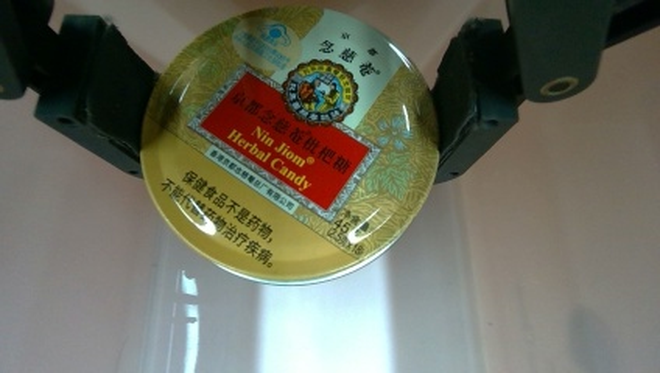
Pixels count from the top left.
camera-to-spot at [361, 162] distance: 7 centimetres.
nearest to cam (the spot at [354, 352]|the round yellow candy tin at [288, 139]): The round yellow candy tin at [288, 139].
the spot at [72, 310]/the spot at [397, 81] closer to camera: The spot at [397, 81].
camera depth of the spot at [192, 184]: 7 centimetres.
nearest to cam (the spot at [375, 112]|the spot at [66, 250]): The spot at [375, 112].
